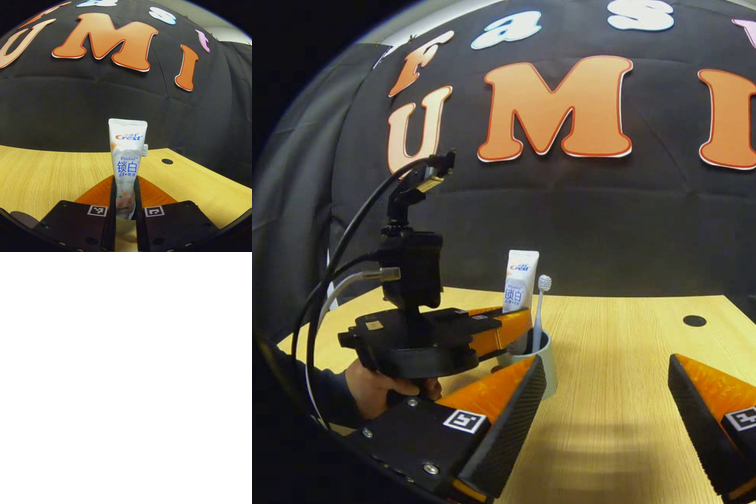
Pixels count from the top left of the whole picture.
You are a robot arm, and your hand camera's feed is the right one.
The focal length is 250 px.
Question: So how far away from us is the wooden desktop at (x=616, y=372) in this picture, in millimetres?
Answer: Roughly 300 millimetres.

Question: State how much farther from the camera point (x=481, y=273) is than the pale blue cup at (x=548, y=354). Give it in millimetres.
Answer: 428 millimetres farther.

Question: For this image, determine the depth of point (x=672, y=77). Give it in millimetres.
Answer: Somewhere near 333 millimetres.

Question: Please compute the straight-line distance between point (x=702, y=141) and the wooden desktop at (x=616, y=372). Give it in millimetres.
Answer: 560 millimetres

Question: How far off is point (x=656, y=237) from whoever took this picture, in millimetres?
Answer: 470 millimetres, roughly.

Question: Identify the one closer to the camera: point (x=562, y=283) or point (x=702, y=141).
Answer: Point (x=702, y=141) is the nearer one.

